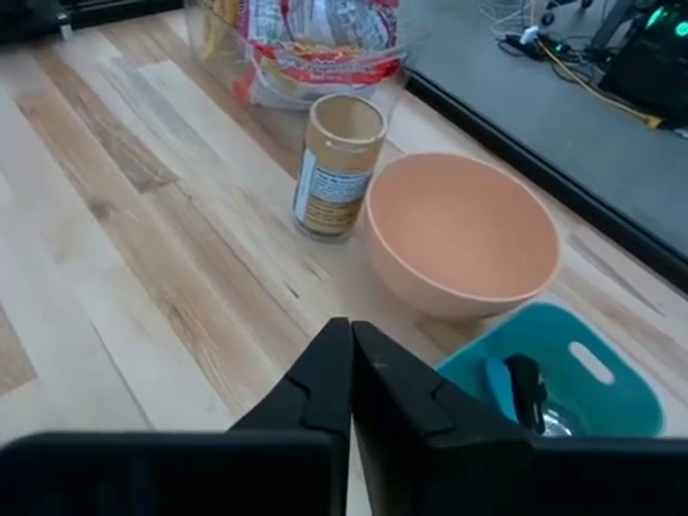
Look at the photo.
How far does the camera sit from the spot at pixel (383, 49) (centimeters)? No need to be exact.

46 cm

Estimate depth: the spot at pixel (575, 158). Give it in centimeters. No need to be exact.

217 cm

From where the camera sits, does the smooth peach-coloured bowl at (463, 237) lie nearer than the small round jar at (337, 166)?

no

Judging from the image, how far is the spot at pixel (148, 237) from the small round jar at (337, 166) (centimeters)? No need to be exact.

17 cm

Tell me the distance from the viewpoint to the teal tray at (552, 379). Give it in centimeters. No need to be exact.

36 cm

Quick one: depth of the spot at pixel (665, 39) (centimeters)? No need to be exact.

241 cm

